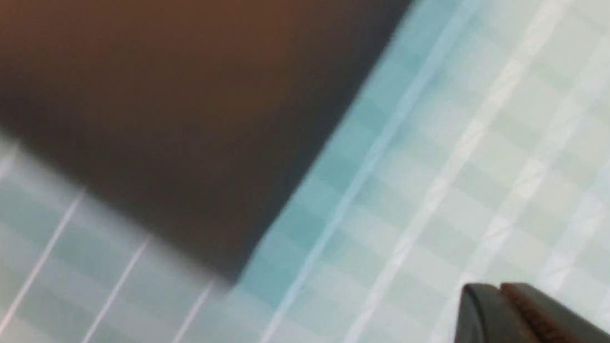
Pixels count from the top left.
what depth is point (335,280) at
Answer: About 32.9cm.
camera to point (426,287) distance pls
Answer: About 33.5cm.
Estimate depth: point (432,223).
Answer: About 34.3cm.
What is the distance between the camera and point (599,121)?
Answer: About 35.7cm.
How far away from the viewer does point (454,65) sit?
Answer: About 35.6cm.
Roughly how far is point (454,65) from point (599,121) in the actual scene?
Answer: About 11.1cm.
